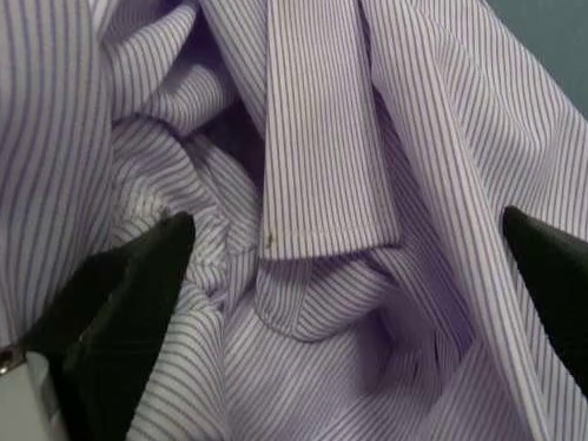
From the camera, how far is the spot at x=572, y=47?

31.5 centimeters

Checking: how far is the spot at x=374, y=186 from my camera right now?

13.7 centimeters

I need to know: is the spot at x=326, y=129 nearer the camera than the spot at x=561, y=34 is?

Yes

What's the z-distance of the spot at x=357, y=111 from the camera?

14.0 centimeters

